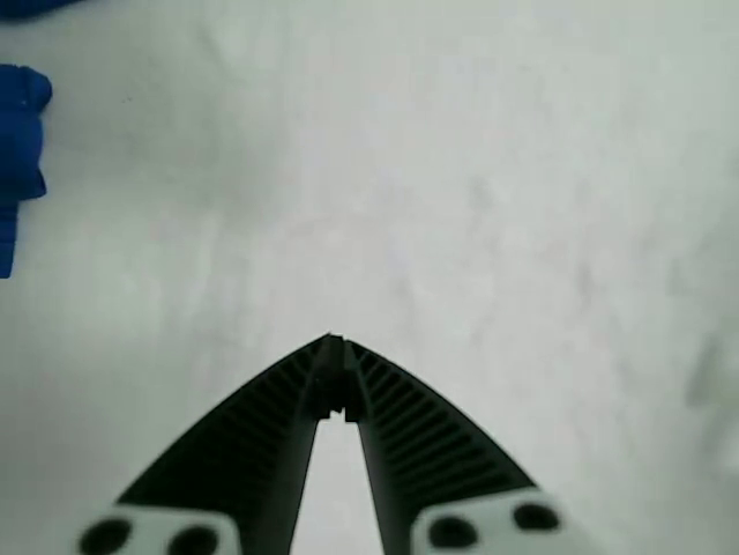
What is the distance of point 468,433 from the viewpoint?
95mm

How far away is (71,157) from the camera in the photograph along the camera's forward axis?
14.8 centimetres

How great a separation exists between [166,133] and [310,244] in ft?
0.17

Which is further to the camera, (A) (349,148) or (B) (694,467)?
(B) (694,467)

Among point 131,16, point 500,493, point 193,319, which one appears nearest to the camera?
point 500,493

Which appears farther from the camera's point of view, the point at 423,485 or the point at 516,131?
the point at 516,131

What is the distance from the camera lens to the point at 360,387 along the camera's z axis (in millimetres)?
108

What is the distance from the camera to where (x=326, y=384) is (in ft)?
0.37

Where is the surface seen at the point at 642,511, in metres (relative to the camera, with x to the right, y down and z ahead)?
(0.100, 0.086, 0.192)

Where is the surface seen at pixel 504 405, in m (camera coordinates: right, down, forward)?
(0.045, 0.043, 0.176)

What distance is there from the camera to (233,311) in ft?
0.54

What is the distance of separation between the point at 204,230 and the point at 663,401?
0.524 ft

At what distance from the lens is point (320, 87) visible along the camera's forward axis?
14.3cm

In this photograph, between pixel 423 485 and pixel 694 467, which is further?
pixel 694 467

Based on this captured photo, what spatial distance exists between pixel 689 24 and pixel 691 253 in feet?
0.21

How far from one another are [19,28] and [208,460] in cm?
12.6

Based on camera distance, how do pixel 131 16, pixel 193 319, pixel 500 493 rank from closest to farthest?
pixel 500 493, pixel 131 16, pixel 193 319

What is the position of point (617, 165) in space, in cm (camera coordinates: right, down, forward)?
(7.1, -3.2, 15.1)

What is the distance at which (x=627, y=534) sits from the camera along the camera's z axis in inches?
7.71

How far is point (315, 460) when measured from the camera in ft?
0.60

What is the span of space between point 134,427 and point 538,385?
0.451ft

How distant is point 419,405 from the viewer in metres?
0.10
